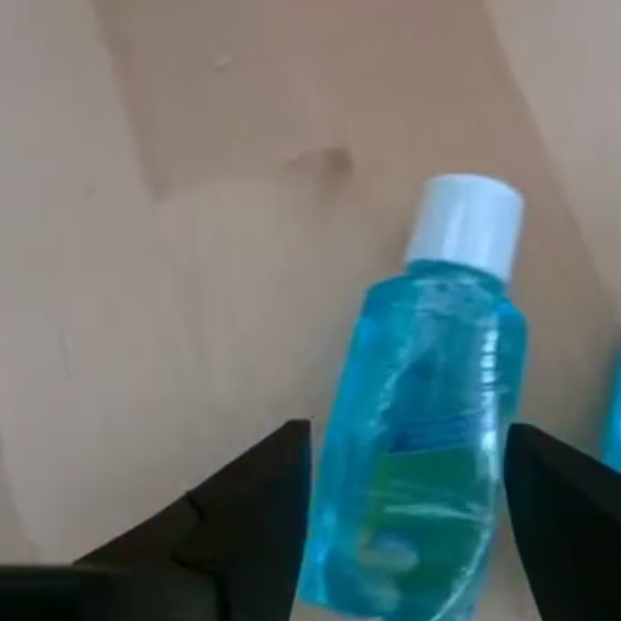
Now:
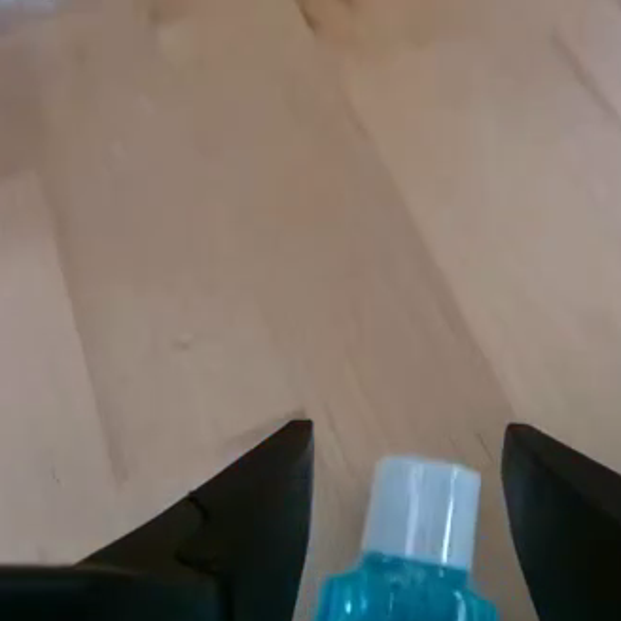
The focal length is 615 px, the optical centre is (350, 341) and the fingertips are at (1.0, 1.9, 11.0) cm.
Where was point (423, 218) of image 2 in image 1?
out of view
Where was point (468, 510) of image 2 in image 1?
[510, 224]
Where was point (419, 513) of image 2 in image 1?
[469, 222]
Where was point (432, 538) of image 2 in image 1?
[474, 246]
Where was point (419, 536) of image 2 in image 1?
[461, 244]
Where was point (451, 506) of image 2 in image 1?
[494, 220]
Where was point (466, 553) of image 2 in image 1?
[505, 264]
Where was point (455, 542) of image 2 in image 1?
[495, 251]
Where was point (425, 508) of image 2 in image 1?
[475, 218]
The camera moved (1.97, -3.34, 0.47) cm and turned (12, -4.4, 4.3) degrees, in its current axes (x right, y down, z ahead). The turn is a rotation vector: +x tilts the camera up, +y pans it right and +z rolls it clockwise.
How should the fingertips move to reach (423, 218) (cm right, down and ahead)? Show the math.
Match in image 1: out of view, so can't triangulate
Depth by eye ~ 17.4 cm
Right of the camera = (x - centre x) * depth / focal length = (423 - 350) * 17.4 / 615 = 2.1 cm
Down from the camera = (y - centre y) * depth / focal length = (218 - 341) * 17.4 / 615 = -3.5 cm
Offset = (right, down, depth) - fingertips = (2.1, -3.5, 17.4) - (1.0, 1.9, 11.0) = (1.1, -5.4, 6.4) cm
If I closed now, would that point be between the fingertips? no
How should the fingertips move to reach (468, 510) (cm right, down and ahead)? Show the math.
Match in image 1: (510, 224)
Lens distortion: small
Without the rotation = (510, 224) rotated by (-12, 4.4, -4.3) degrees = (553, 340)
Shift in y = 340 - 510 = -170 px
Pixels from centre = 340 - 341 = -1 px
Depth = (focal length * move down - pixels from centre * move ahead) / shift = (615 * (-3.34) - (-1) * 0.47) / (-170) = (-2054.1 - (-0.47)) / (-170) = -2053.63 / (-170) = 12.1 cm
Right of the camera = (x - centre x) * depth / focal length = (468 - 350) * 12.1 / 615 = 2.3 cm
Down from the camera = (y - centre y) * depth / focal length = (510 - 341) * 12.1 / 615 = 3.3 cm
Offset = (right, down, depth) - fingertips = (2.3, 3.3, 12.1) - (1.0, 1.9, 11.0) = (1.3, 1.4, 1.1) cm
If I closed now, would that point be between the fingertips? maybe
